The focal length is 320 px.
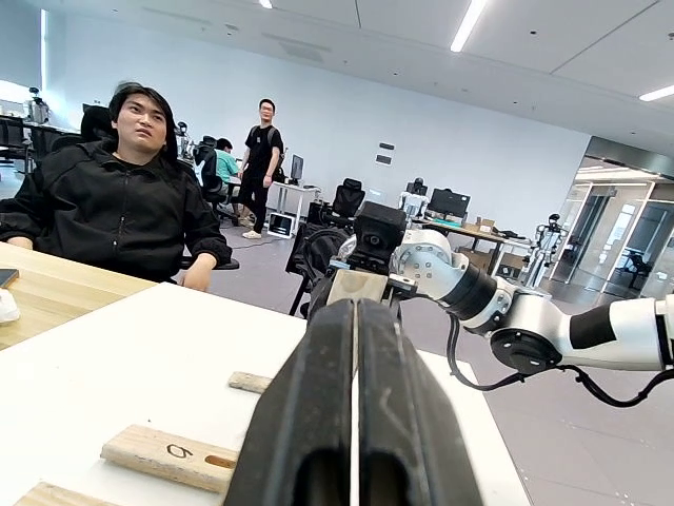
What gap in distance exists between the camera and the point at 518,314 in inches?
13.16

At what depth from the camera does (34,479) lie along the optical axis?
0.243 meters

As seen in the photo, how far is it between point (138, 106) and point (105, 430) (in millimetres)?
929

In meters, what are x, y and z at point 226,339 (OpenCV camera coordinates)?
(-0.188, 0.098, 0.500)

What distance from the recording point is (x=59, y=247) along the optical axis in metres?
0.849

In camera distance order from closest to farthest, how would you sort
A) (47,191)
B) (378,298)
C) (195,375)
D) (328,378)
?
(328,378) < (378,298) < (195,375) < (47,191)

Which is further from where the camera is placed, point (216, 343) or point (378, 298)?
point (216, 343)

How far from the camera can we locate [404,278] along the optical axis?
303 millimetres

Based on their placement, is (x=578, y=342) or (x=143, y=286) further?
(x=143, y=286)

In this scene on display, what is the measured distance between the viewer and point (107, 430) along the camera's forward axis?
0.300 metres

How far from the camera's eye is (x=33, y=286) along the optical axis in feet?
1.637

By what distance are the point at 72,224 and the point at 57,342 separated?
0.638 meters

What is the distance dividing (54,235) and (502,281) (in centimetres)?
108.4

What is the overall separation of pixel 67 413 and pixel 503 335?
0.439 m

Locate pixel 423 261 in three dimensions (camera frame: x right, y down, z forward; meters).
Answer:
(0.079, -0.016, 0.326)

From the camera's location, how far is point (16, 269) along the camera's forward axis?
519mm

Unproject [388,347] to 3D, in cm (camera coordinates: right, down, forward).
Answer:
(0.9, 1.5, 6.8)

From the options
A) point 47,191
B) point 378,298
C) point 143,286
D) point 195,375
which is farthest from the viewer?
point 47,191

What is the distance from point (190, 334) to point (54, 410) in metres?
0.192

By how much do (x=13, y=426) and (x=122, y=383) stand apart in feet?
0.318

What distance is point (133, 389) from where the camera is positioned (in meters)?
0.357

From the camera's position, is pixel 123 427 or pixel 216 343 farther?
pixel 216 343

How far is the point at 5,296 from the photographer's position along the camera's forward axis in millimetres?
415
